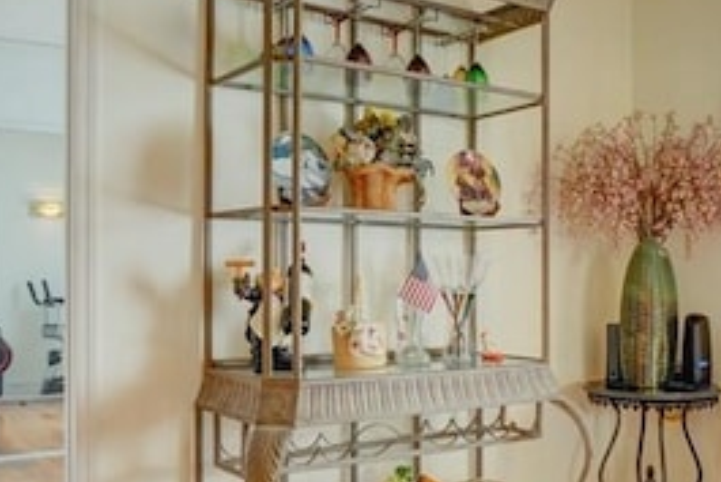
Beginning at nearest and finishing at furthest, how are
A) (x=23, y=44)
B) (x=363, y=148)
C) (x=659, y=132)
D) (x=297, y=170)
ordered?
(x=297, y=170)
(x=363, y=148)
(x=659, y=132)
(x=23, y=44)

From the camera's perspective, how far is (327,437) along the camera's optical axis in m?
3.02

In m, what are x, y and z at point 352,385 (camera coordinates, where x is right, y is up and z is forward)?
(-0.01, -0.38, 2.48)

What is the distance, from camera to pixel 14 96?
609cm

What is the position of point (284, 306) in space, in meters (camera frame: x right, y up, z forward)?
(-0.20, -0.18, 2.64)

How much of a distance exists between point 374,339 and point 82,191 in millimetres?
885

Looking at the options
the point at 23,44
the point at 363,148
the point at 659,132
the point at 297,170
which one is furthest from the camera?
the point at 23,44

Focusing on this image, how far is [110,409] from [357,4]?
4.81 feet

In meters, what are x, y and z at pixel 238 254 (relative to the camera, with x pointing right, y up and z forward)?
(-0.36, -0.04, 2.88)

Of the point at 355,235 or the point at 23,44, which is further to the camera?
the point at 23,44

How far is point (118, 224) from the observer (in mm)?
2679

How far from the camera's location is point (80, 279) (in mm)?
2621

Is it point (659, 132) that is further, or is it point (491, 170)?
point (659, 132)

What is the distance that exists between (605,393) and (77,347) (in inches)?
67.7

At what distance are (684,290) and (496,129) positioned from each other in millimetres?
983

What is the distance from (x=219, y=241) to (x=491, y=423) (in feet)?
3.83

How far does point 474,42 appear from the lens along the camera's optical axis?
330cm

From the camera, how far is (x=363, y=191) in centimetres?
278

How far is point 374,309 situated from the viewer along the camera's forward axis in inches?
123

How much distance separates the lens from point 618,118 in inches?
146

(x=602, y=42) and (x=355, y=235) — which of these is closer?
(x=355, y=235)

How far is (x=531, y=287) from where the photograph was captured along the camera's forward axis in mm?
3464

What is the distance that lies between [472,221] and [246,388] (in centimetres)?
87
